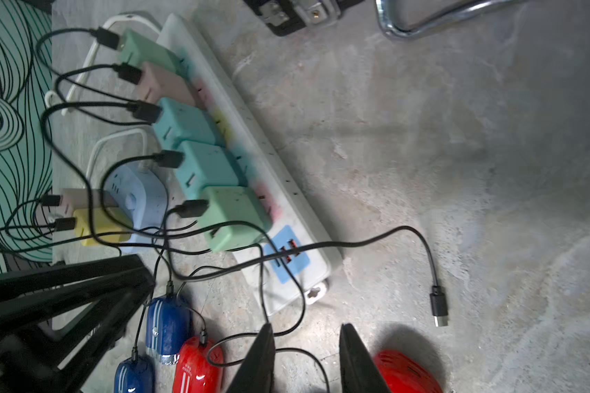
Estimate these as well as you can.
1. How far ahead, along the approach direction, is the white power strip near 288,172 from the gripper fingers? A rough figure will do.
6 in.
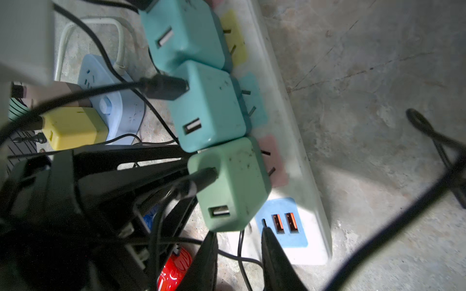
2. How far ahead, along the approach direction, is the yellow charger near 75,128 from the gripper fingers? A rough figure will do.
4 in.
